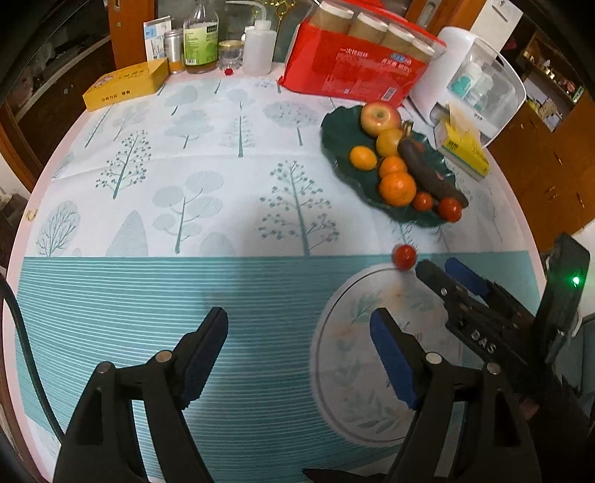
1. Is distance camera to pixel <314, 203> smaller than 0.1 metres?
No
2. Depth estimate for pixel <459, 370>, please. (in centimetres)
6.2 centimetres
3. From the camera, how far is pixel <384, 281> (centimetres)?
23.2 centimetres
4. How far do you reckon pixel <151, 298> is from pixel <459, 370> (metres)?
0.228 metres
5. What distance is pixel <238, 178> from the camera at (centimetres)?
24.7 centimetres
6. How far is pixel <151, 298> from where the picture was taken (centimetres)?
17.8 centimetres
